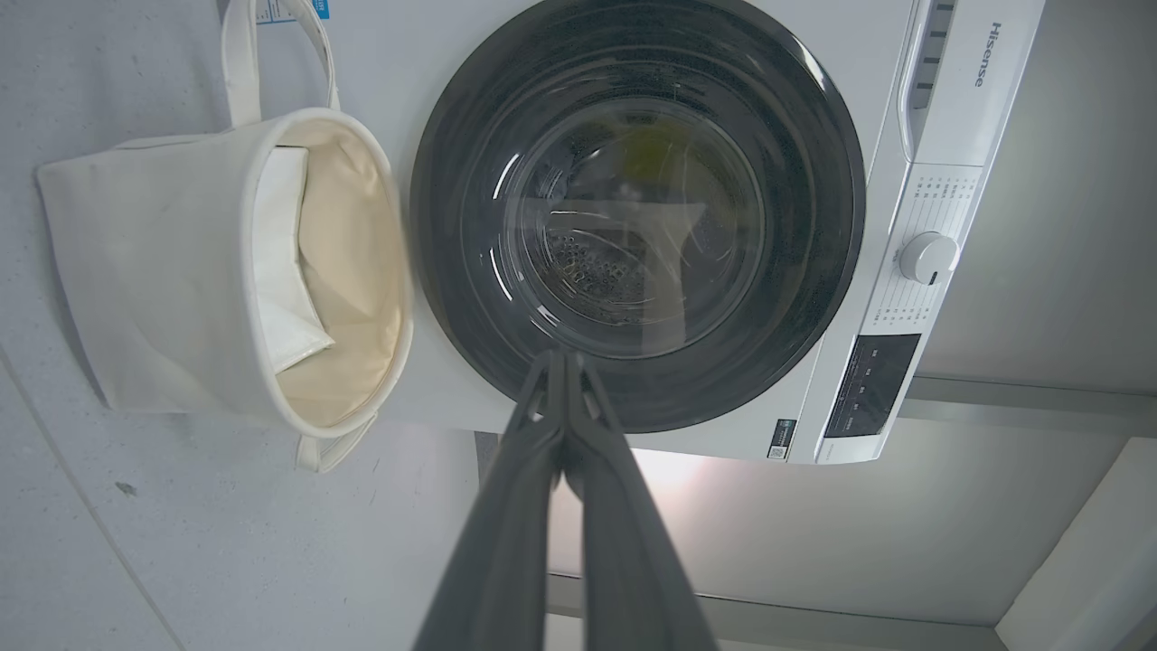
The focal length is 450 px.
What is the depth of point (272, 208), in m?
0.487
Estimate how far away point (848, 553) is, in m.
1.208
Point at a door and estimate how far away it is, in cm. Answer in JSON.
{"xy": [633, 54], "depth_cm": 42.4}
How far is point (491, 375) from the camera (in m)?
0.569
